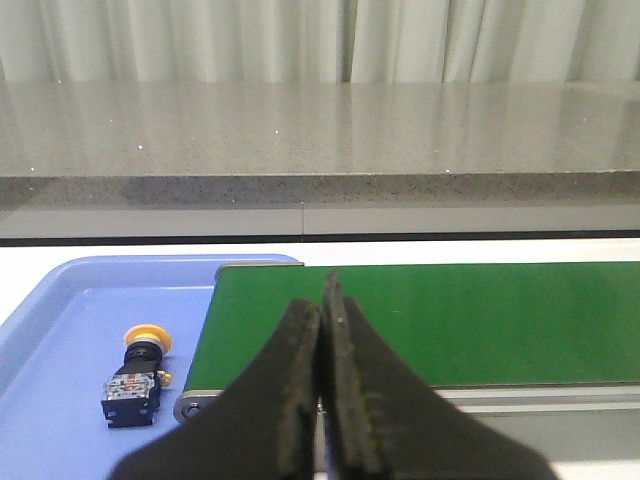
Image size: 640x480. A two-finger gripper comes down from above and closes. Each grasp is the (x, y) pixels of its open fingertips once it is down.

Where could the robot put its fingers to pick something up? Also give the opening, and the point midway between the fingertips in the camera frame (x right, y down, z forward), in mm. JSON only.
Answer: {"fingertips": [[123, 351], [148, 421]], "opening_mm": 88, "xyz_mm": [-148, 132, 394]}

